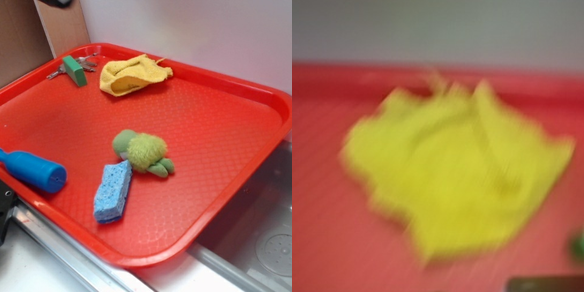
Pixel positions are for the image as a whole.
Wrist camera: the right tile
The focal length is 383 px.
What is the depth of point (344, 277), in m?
0.229
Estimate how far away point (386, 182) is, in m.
0.239
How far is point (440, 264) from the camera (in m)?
0.234
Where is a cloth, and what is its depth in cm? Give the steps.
Location: (457, 165)
Endpoints: (391, 93), (523, 226)
Size in the image = √((523 − 391)² + (226 − 93)²) = 187 px
Real size ≈ 12.4 cm
Distance = focal length × real size ÷ size in the image = 383 × 12.4 ÷ 187 = 25.4 cm
